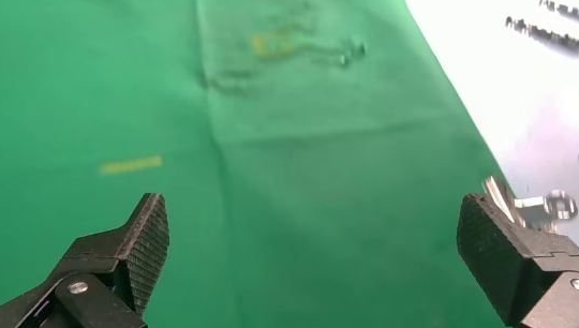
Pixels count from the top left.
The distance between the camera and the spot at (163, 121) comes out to 44.5 centimeters.
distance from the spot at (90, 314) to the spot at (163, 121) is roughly 36.9 centimeters
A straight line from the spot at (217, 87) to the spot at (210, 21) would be 11.1 centimeters long.
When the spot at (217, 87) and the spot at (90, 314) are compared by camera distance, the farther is the spot at (217, 87).
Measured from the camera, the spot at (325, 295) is 33.5 centimeters away.
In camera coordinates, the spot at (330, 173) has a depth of 40.8 centimeters.
